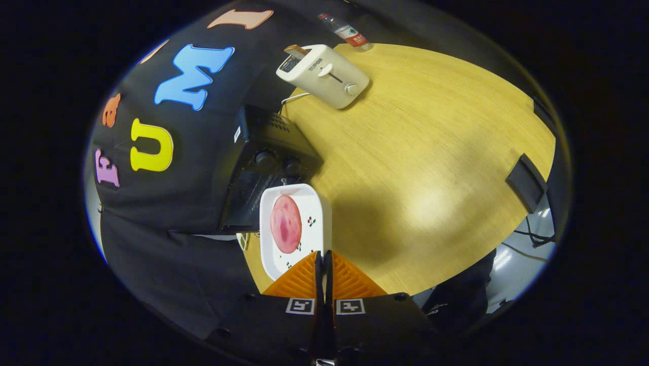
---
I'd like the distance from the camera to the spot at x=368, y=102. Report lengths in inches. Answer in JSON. {"result_in": 12.8}
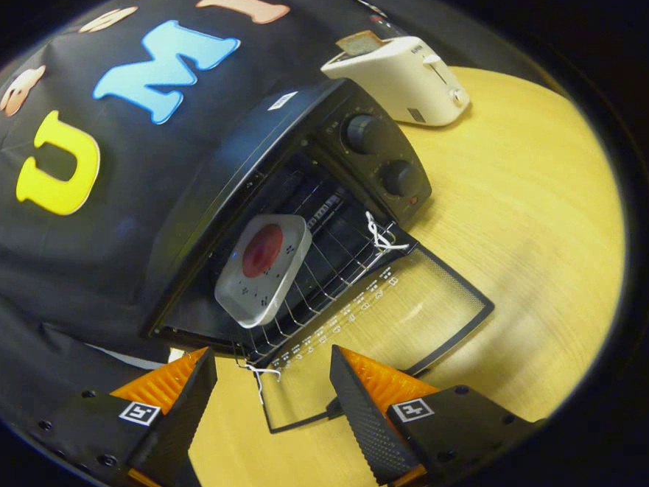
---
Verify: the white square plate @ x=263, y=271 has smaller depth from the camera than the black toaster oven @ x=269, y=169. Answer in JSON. {"result": false}
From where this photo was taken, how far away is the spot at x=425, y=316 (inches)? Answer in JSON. {"result_in": 8.4}
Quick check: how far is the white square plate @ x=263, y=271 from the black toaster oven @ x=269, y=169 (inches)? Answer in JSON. {"result_in": 6.9}
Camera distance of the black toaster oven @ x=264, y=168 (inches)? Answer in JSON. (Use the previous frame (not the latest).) {"result_in": 11.1}
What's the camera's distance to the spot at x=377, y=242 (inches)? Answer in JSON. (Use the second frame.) {"result_in": 8.9}
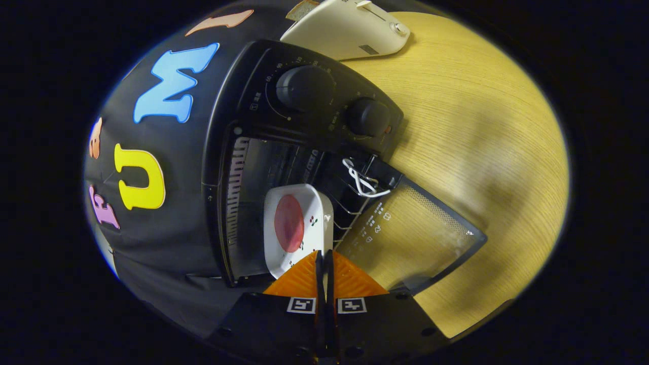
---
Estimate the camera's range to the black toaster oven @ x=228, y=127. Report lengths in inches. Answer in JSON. {"result_in": 3.1}
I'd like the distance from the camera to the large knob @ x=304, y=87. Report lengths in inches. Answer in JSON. {"result_in": 3.1}
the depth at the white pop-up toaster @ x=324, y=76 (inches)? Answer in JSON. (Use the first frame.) {"result_in": 9.5}
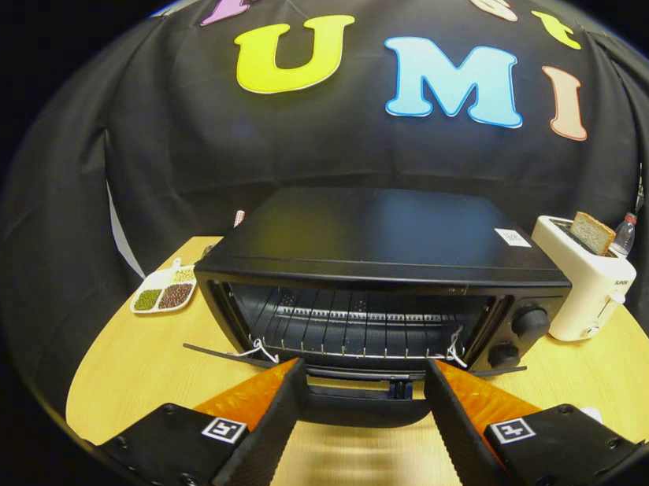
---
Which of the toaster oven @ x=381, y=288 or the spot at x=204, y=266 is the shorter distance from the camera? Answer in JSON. {"result": "toaster oven @ x=381, y=288"}
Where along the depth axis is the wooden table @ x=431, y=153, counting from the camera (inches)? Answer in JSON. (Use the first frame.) {"result_in": 8.7}
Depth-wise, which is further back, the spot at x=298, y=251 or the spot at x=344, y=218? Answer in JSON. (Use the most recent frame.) {"result": "spot at x=344, y=218"}
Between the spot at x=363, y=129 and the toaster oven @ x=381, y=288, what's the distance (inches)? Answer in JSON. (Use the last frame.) {"result_in": 19.6}
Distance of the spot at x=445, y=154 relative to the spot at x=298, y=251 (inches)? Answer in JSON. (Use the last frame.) {"result_in": 19.8}
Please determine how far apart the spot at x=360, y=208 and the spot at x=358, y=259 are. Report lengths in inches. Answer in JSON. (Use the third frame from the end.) {"result_in": 2.3}
